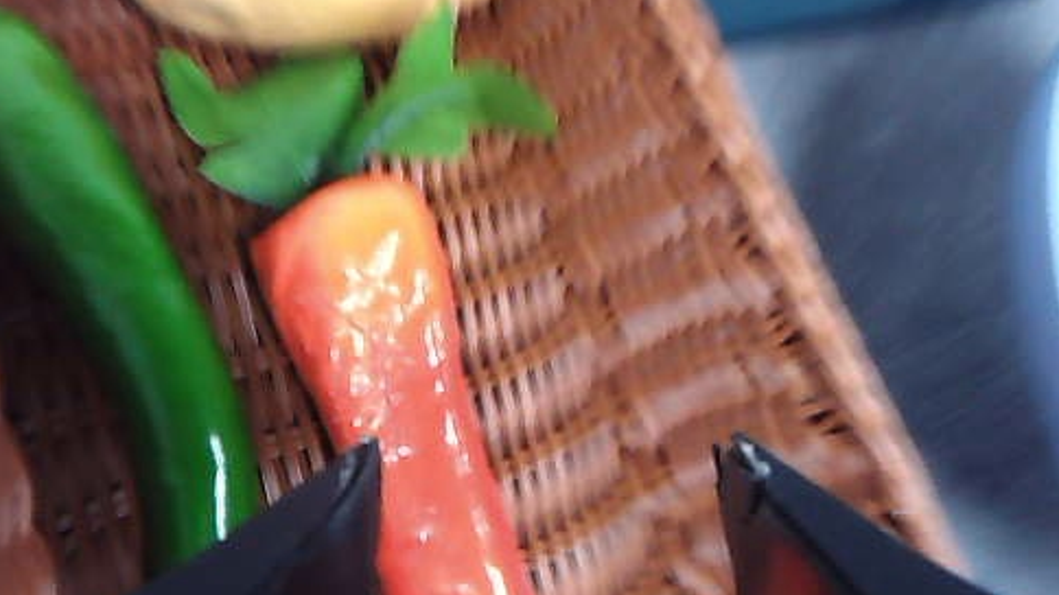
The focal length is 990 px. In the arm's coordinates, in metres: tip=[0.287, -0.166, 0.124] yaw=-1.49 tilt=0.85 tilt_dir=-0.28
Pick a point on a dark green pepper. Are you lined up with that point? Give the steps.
Dark green pepper: pixel (68, 259)
Going straight down, the gripper lands at: (374, 576)
Gap right in the picture: about -0.070 m
Gap up in the picture: about 0.052 m
Picture right, in the arm's axes = (cos(yaw), sin(yaw)) = (cos(-1.49), sin(-1.49)) = (0.081, -0.997)
Picture up, in the arm's axes = (-sin(yaw), cos(yaw)) = (0.997, 0.081)
Move = gap right * picture right + gap up * picture up = -0.070 * (0.081, -0.997) + 0.052 * (0.997, 0.081) = (0.046, 0.074) m
New position = tip + move = (0.287, -0.166) + (0.046, 0.074) = (0.333, -0.092) m
Length of the move = sqrt(0.046^2 + 0.074^2) = 0.087 m
Lined up (within 0.02 m)? 0.087 >= 0.02, so no
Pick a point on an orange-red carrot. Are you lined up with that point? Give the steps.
Orange-red carrot: pixel (412, 447)
Going straight down, the gripper lands at: (374, 576)
Gap right in the picture: about -0.001 m
Gap up in the picture: about 0.020 m
Picture right, in the arm's axes = (cos(yaw), sin(yaw)) = (cos(-1.49), sin(-1.49)) = (0.081, -0.997)
Picture up, in the arm's axes = (-sin(yaw), cos(yaw)) = (0.997, 0.081)
Move = gap right * picture right + gap up * picture up = -0.001 * (0.081, -0.997) + 0.020 * (0.997, 0.081) = (0.020, 0.003) m
New position = tip + move = (0.287, -0.166) + (0.020, 0.003) = (0.307, -0.163) m
Length of the move = sqrt(0.020^2 + 0.003^2) = 0.02022 m
Lined up (within 0.02 m)? 0.02022 >= 0.02, so no
